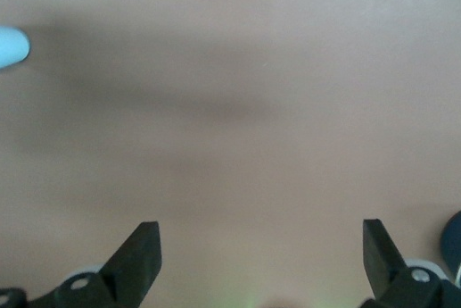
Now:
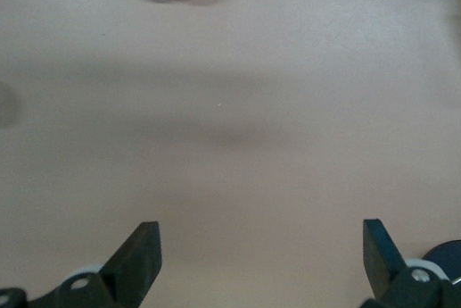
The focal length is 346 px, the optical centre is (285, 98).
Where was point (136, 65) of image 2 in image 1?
[185, 23]
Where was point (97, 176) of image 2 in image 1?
[144, 130]
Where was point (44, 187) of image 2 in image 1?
[93, 139]
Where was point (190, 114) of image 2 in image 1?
[236, 73]
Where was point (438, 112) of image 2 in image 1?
out of view
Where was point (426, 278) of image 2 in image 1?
on the gripper
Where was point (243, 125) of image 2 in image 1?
[287, 85]
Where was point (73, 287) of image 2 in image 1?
on the gripper
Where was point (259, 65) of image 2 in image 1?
[305, 27]
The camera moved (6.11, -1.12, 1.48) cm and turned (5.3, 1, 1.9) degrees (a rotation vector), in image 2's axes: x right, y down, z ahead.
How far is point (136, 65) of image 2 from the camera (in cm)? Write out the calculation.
In image 1: (185, 23)
Lens distortion: small
With the camera's turn undone = (185, 23) rotated by (-5.3, -1, -1.9) degrees = (178, 59)
Parallax in x = 178 - 136 = 42 px
Pixels from centre = 178 - 285 = -107 px
Depth = (focal length · move right - pixels from centre · move ahead) / parallax = (346 · 6.11 - (-107) · 1.48) / 42 = (2114.06 - (-158.36)) / 42 = 2272.42 / 42 = 54.1 cm
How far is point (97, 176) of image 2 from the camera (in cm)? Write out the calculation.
In image 1: (144, 130)
Lens distortion: small
With the camera's turn undone = (144, 130) rotated by (-5.3, -1, -1.9) degrees = (137, 168)
Parallax in x = 137 - 97 = 40 px
Pixels from centre = 137 - 285 = -148 px
Depth = (focal length · move right - pixels from centre · move ahead) / parallax = (346 · 6.11 - (-148) · 1.48) / 40 = (2114.06 - (-219.04)) / 40 = 2333.1 / 40 = 58.3 cm
